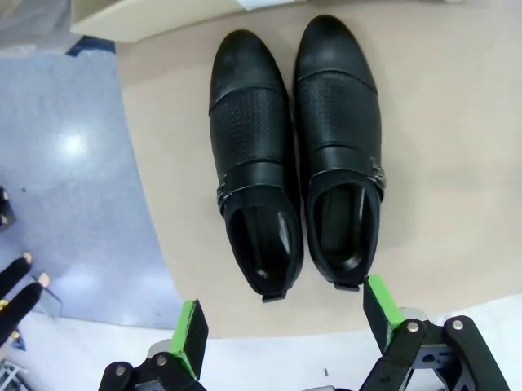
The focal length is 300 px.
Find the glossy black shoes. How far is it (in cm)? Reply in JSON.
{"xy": [254, 163], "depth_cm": 25.5}
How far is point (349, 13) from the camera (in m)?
0.270
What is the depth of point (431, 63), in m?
0.276
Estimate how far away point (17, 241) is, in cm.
168.7
